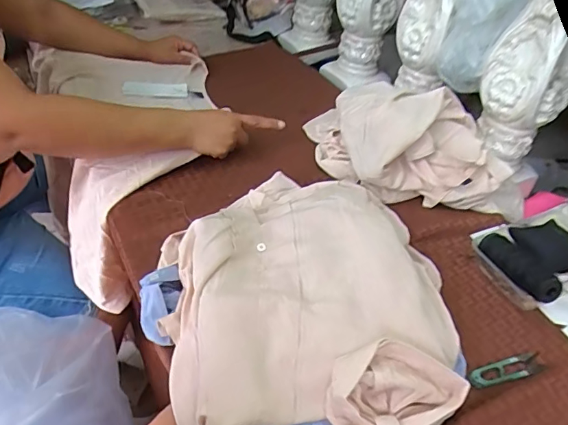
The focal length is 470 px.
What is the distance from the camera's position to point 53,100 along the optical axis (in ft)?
2.02

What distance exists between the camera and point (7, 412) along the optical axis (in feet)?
2.09

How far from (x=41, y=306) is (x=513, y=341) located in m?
0.70

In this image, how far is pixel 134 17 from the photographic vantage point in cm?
117.0

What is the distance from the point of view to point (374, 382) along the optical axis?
435 mm

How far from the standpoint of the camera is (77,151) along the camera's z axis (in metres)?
0.63

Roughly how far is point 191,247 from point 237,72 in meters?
0.65

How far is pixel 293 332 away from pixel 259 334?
33mm

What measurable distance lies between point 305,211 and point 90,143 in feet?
1.02

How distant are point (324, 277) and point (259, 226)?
0.410ft

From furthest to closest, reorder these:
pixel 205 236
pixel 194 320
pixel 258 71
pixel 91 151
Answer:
pixel 258 71 > pixel 91 151 > pixel 205 236 > pixel 194 320

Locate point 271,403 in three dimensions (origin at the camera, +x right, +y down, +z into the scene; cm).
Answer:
(-1.1, 17.2, 42.6)

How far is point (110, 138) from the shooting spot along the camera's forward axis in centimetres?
66.3

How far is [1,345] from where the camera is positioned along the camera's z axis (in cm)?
68.5

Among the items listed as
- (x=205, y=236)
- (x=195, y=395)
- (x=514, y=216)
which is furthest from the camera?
(x=514, y=216)

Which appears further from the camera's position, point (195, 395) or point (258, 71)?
point (258, 71)

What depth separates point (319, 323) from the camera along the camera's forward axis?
47.2 centimetres

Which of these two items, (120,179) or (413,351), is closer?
(413,351)

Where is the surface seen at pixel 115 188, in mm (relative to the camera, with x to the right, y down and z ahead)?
(-241, -34, 676)

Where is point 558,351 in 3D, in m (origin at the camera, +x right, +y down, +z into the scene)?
(0.326, 0.166, 0.561)

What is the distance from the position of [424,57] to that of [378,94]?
20.7 cm

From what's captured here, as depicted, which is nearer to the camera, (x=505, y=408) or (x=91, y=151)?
(x=505, y=408)

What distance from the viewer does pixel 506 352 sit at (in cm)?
55.5
